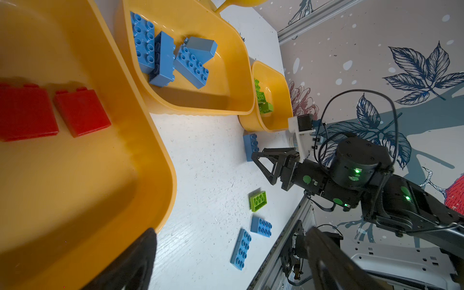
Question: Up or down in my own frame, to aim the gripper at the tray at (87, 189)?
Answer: down

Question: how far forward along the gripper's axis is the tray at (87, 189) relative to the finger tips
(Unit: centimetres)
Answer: approx. 7.1cm

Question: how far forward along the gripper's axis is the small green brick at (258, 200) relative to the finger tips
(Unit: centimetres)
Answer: approx. 23.9cm

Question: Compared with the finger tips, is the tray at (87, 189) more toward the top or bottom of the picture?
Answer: top

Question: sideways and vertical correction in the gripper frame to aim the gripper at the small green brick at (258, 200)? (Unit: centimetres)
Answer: 7.3cm right and 21.8cm down

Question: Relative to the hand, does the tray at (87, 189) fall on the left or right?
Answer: left

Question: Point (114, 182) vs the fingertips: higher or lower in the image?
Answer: higher

